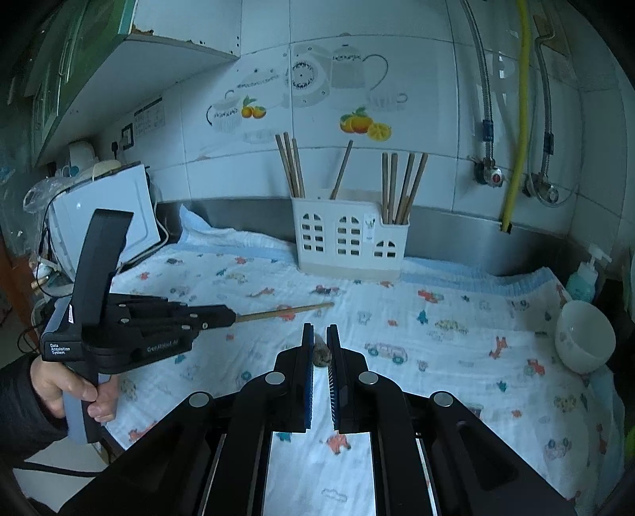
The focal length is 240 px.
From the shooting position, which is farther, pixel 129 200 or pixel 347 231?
pixel 129 200

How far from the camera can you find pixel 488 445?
4.0 centimetres

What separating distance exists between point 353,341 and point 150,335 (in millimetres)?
235

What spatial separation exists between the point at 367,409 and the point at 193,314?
17.6cm

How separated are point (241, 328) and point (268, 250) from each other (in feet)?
0.76

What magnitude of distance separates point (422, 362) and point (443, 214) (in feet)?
0.94

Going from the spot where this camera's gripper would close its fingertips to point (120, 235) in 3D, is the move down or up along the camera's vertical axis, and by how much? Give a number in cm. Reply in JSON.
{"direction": "up", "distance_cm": 5.8}

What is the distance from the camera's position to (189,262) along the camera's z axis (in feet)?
1.66

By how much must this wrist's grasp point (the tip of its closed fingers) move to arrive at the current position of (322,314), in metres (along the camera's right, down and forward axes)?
(0.007, 0.027, 0.219)

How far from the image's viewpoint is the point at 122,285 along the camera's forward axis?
42.5cm

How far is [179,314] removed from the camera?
0.632 feet

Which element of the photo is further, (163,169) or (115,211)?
(163,169)

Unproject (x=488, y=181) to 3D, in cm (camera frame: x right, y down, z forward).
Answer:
(29.1, -15.0, 31.8)

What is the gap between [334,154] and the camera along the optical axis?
44.7cm

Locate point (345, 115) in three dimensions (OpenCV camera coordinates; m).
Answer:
(0.056, -0.297, 0.400)

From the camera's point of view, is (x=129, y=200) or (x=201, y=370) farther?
(x=129, y=200)

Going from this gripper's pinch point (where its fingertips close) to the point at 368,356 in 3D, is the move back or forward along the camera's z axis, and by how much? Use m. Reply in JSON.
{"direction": "forward", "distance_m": 0.150}

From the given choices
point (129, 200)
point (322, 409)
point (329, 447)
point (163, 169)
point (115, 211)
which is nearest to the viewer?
point (115, 211)

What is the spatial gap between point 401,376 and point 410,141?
39.6 centimetres

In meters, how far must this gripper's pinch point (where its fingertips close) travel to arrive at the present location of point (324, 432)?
0.14

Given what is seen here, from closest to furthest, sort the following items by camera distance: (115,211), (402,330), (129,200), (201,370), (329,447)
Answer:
(115,211)
(329,447)
(201,370)
(402,330)
(129,200)

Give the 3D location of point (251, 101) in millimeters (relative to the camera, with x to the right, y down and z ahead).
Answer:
(-144, -370, 431)

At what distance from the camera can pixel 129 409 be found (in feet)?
0.63

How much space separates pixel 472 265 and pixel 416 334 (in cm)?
24.7

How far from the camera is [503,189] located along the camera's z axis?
359 mm

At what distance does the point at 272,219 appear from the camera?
537 millimetres

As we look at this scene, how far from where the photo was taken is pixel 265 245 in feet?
1.74
